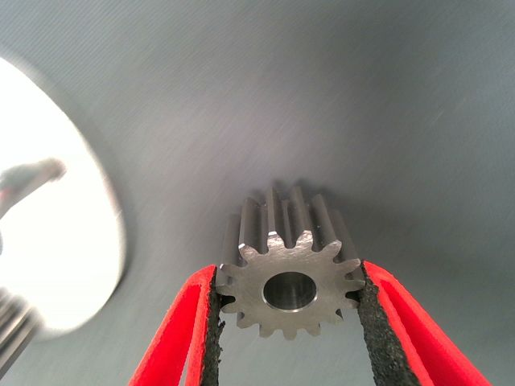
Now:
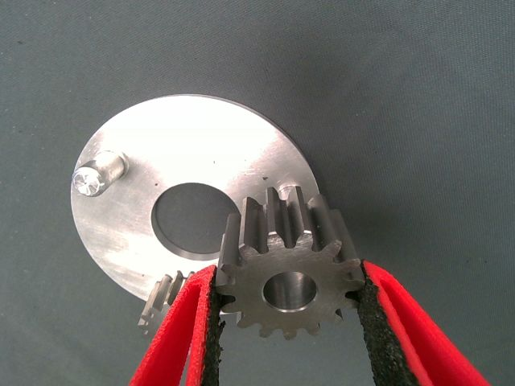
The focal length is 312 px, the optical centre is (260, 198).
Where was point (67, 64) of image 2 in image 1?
out of view
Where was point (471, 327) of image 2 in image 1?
hidden
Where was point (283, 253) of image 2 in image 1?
moved
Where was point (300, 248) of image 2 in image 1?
moved
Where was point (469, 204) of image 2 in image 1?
[360, 116]
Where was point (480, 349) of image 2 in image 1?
hidden
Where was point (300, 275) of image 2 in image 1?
moved
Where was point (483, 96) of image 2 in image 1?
out of view
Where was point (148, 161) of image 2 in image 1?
out of view
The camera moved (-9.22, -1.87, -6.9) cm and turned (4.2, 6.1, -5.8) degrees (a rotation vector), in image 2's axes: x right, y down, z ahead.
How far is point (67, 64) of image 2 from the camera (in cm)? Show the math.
In image 1: out of view, so can't triangulate
Depth by eye ≈ 14.0 cm
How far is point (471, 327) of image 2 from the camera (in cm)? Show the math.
In image 1: hidden, so can't triangulate
Depth by eye ≈ 20.9 cm
